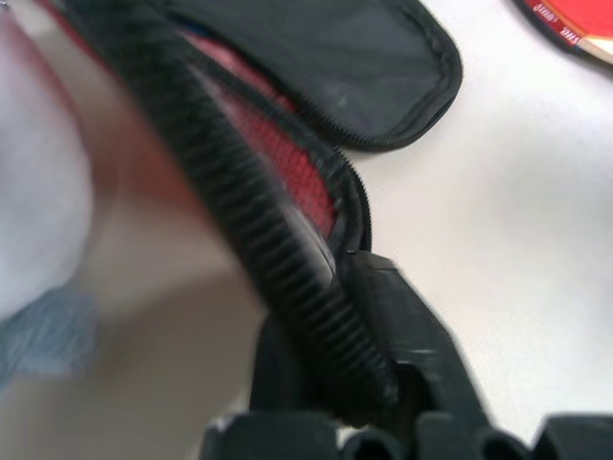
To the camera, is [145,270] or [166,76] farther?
[145,270]

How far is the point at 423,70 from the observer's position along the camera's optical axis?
0.659 ft

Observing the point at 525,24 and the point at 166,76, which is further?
the point at 525,24

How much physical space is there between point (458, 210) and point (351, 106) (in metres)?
0.07

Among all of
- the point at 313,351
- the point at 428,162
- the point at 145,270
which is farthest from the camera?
the point at 428,162

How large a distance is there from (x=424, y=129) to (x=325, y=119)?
0.172 ft

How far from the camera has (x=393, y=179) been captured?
17.4 cm

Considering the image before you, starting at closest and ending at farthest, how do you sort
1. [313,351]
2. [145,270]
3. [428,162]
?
[313,351]
[145,270]
[428,162]

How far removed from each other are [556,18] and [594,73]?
4.4 cm

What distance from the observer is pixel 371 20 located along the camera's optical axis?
206mm

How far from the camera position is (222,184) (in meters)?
0.06

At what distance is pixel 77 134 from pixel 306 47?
0.12 meters

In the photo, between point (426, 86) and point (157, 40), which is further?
point (426, 86)

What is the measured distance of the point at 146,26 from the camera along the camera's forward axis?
6.0 cm

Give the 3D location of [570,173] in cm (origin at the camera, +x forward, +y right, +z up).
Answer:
(20.3, 14.3, 3.1)

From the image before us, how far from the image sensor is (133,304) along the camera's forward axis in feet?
0.39

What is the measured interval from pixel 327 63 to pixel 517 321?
0.14 metres

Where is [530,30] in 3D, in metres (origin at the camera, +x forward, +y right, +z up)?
(0.245, 0.147, 0.132)

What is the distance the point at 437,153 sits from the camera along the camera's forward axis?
7.41 inches

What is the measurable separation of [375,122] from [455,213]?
0.06 metres

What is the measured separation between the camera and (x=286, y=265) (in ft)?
0.20

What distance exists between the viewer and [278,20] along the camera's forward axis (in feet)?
0.60

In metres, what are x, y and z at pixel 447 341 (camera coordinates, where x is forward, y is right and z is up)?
(0.064, 0.024, -0.019)
